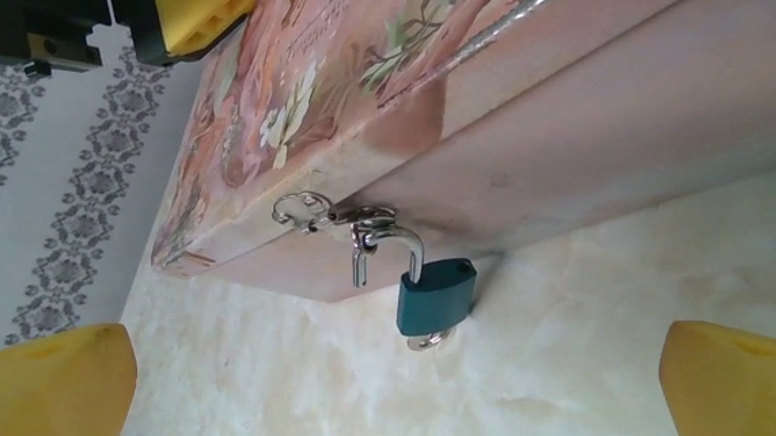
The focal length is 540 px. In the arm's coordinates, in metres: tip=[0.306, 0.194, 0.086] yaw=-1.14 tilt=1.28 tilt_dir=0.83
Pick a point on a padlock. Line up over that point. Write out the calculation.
Padlock: pixel (436, 302)
Going straight down, the gripper lands at: (644, 400)
Error right in the image ≈ -0.048 m
Error up in the image ≈ 0.034 m
Image right, in the arm's axes = (cos(yaw), sin(yaw)) = (cos(-1.14), sin(-1.14)) = (0.418, -0.909)
Image up, in the arm's axes = (-sin(yaw), cos(yaw)) = (0.909, 0.418)
Move = error right × image right + error up × image up = -0.048 × (0.418, -0.909) + 0.034 × (0.909, 0.418) = (0.011, 0.058) m
Goal = tip + move = (0.306, 0.194) + (0.011, 0.058) = (0.317, 0.252) m
Distance to move = √(0.011² + 0.058²) = 0.059 m
Lined up before the move (within 0.02 m)? 0.059 ≥ 0.02, so no
